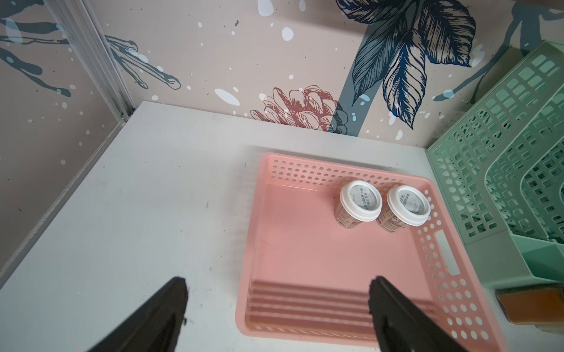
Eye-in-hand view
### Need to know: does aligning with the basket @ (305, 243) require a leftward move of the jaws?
no

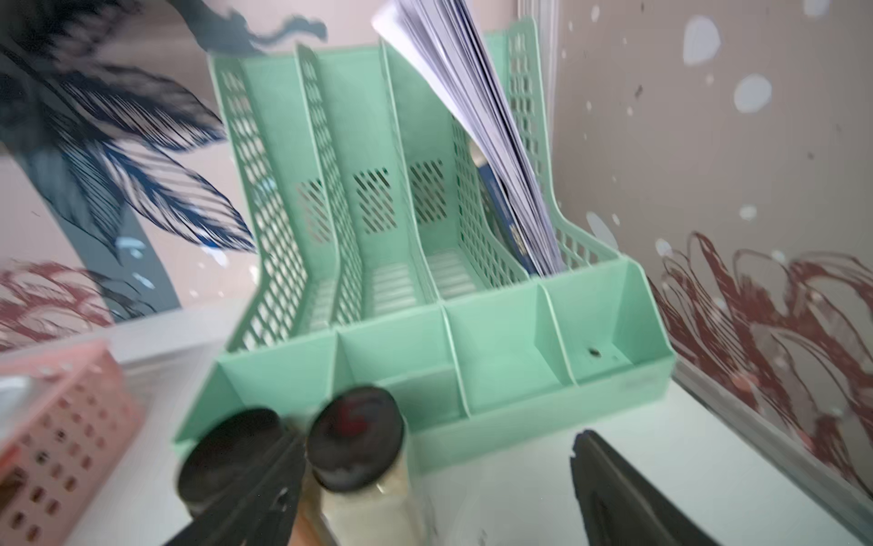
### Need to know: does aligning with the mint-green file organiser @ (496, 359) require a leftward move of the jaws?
no

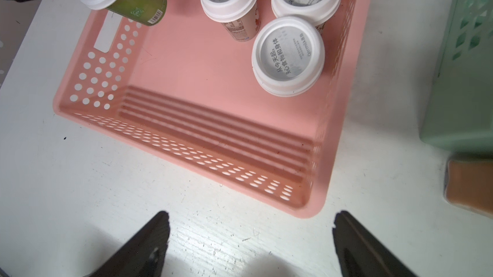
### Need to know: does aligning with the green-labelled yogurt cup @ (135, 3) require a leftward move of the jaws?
yes

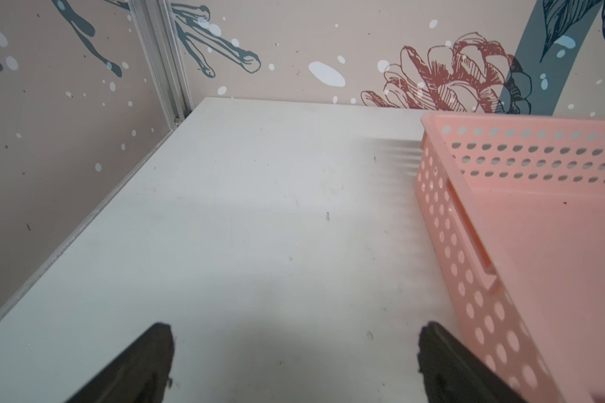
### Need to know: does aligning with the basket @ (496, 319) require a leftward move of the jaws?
no

